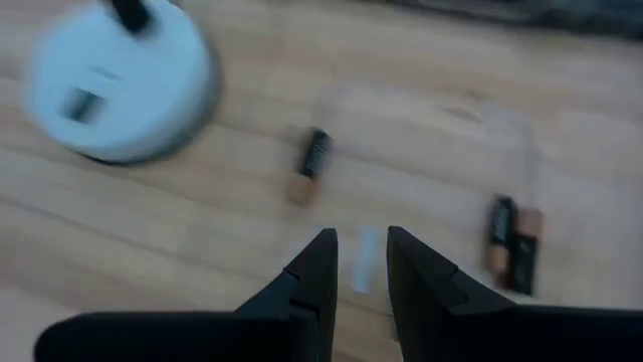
Question: How far from the camera would you say the point at (331, 105) is?
1: 12.0 centimeters
2: 23.0 centimeters
Answer: 2: 23.0 centimeters

Question: How far from the camera would you say the point at (479, 292) is?
1: 6.2 centimeters
2: 11.7 centimeters
3: 21.8 centimeters
Answer: 1: 6.2 centimeters

Question: How far from the camera would you say the point at (201, 65) is?
1: 21.7 centimeters
2: 42.8 centimeters
Answer: 1: 21.7 centimeters

Question: How far from the camera would you say the point at (274, 176) is?
1: 69.7 centimeters
2: 21.8 centimeters
3: 124.7 centimeters
4: 39.0 centimeters
Answer: 2: 21.8 centimeters

Question: How far from the camera would you say the point at (520, 148) is?
1: 11.4 centimeters
2: 38.2 centimeters
3: 20.8 centimeters
Answer: 3: 20.8 centimeters

Question: How far from the camera would you say the point at (246, 77) is?
1: 11.7 centimeters
2: 5.7 centimeters
3: 24.3 centimeters
Answer: 3: 24.3 centimeters

Question: How far back from the lens is the point at (488, 46)?
1: 45.2 centimeters
2: 23.1 centimeters
Answer: 2: 23.1 centimeters

Question: distance the point at (488, 46) and the point at (201, 65)
1: 44.5 centimeters
2: 29.9 centimeters
3: 20.0 centimeters
Answer: 3: 20.0 centimeters

